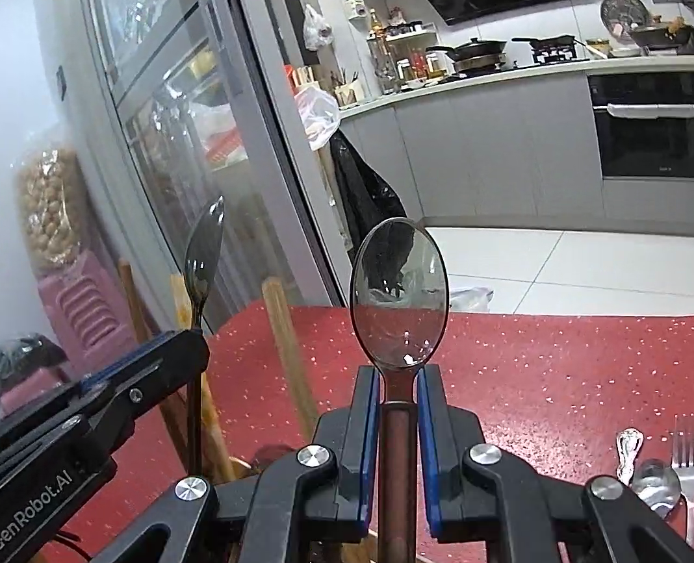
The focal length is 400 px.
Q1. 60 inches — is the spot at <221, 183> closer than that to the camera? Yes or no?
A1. yes

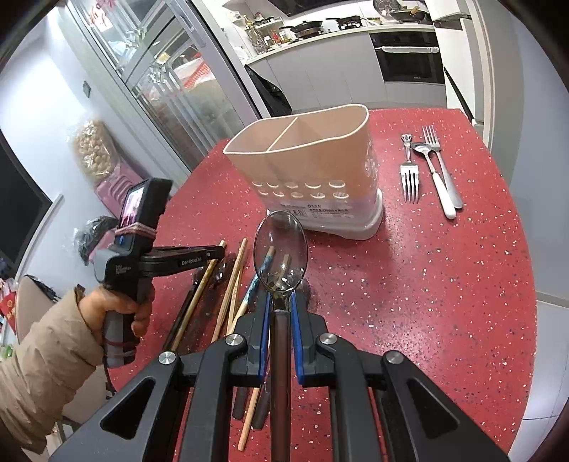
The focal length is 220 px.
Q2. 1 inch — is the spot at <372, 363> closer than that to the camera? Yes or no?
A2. no

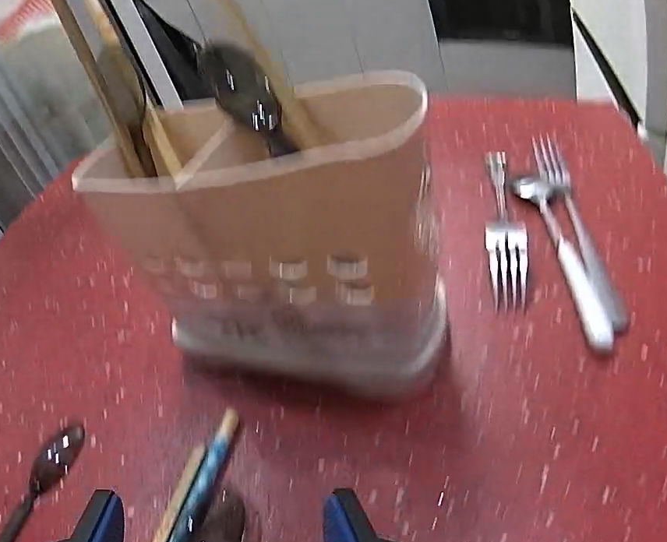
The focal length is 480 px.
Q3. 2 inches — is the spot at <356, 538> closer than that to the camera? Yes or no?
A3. no

